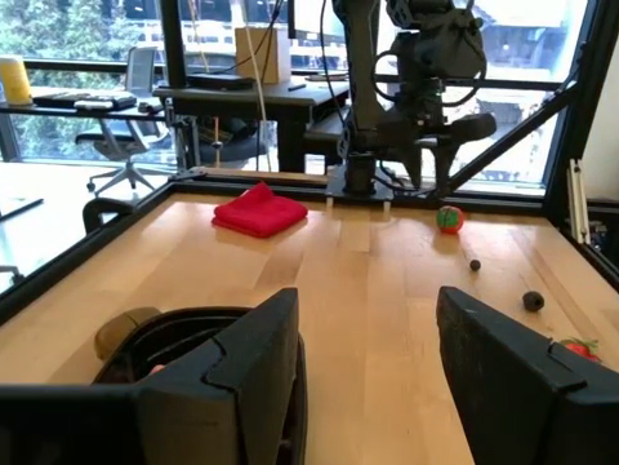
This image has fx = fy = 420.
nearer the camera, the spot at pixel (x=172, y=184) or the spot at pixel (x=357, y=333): The spot at pixel (x=357, y=333).
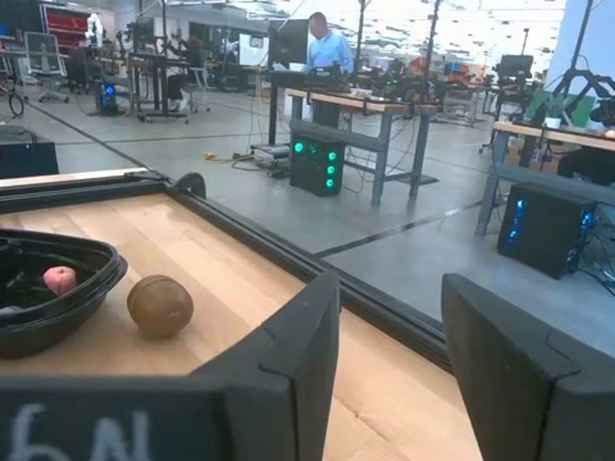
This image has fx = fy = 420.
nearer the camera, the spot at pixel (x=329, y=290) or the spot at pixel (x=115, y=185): The spot at pixel (x=329, y=290).
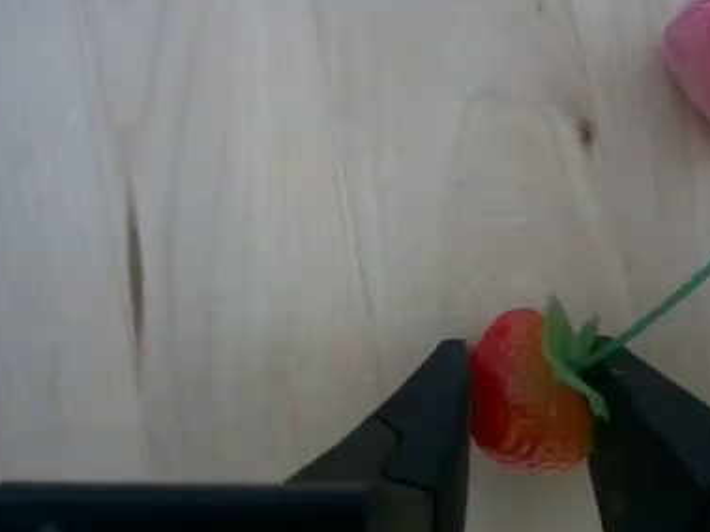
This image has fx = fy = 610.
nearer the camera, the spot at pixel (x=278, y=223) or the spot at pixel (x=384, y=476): The spot at pixel (x=384, y=476).
